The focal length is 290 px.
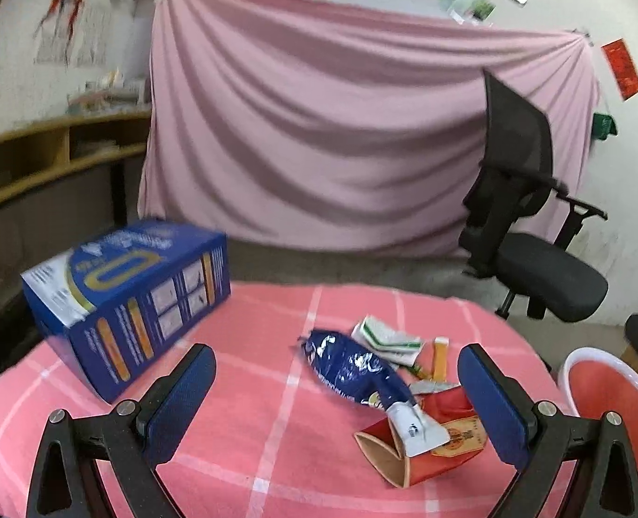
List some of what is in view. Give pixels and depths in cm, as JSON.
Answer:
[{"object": "pink checked cloth", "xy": [247, 454], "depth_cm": 14.9}, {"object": "large blue box", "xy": [127, 295], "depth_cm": 16.9}, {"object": "pink sheet", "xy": [332, 137], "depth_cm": 92.9}]

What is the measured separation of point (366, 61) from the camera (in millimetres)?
815

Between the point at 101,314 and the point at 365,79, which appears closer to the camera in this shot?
the point at 101,314

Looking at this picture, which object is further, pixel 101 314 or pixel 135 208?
pixel 135 208

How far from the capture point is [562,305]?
1.395 feet

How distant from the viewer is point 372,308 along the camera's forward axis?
1.120 ft

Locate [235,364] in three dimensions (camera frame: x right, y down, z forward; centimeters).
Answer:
(-7.2, 8.9, 22.4)

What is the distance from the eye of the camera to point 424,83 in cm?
83.7

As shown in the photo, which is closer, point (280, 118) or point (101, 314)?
point (101, 314)

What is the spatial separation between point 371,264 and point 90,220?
1314 millimetres

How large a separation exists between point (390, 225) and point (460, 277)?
45.4cm

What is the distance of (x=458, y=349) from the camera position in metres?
0.292

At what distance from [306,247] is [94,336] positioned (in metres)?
0.956

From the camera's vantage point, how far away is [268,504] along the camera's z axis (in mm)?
119

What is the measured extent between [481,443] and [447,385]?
8.0 cm

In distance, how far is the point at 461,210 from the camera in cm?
98.9

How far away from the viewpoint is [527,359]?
11.02 inches

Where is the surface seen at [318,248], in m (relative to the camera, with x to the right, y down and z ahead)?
(-0.001, -0.040, 1.088)
